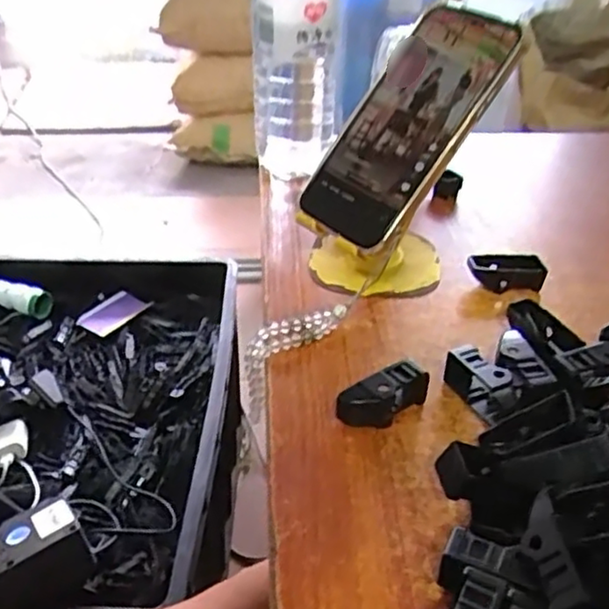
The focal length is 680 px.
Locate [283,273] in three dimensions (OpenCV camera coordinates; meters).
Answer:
(-0.015, -0.022, 0.473)

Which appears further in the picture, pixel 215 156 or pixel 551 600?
pixel 215 156

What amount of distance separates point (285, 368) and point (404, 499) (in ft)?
0.358

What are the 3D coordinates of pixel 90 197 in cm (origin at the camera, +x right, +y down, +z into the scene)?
(-61.1, -30.5, 194.1)

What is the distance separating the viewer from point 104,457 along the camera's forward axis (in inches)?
30.31

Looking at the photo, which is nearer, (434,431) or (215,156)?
(434,431)

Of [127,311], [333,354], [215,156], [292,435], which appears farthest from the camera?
[215,156]

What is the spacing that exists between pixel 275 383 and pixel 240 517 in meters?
0.713

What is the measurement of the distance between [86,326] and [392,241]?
0.673 m

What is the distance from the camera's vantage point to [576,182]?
750mm

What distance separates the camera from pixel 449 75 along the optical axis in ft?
1.447

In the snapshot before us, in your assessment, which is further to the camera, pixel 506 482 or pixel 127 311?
pixel 127 311

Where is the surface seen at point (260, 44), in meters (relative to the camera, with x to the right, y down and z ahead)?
(-0.036, -0.211, 0.556)

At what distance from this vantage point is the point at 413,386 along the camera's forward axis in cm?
36.2

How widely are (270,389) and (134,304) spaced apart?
0.685 m

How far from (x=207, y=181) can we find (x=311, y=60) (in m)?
1.516

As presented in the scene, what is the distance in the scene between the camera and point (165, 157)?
2.079 m

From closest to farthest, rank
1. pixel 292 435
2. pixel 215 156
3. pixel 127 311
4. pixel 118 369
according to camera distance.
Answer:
1. pixel 292 435
2. pixel 118 369
3. pixel 127 311
4. pixel 215 156

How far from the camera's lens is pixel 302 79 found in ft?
1.877

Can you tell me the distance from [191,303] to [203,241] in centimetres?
69.8

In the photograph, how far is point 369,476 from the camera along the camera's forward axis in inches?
13.03

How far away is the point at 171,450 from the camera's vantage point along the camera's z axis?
78.4cm

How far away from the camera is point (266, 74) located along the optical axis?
1.852 feet
